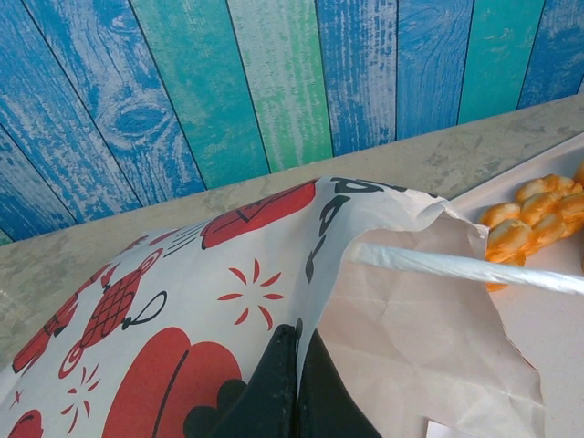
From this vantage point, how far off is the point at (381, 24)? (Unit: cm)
The depth is 42 cm.
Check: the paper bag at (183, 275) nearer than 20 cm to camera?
Yes
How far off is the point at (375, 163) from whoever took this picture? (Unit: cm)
Approximately 47 cm.
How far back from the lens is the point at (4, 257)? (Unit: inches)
Around 18 in.
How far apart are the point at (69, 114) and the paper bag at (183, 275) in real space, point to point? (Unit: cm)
38 cm or so.
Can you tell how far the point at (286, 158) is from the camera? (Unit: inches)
Estimated at 20 in.
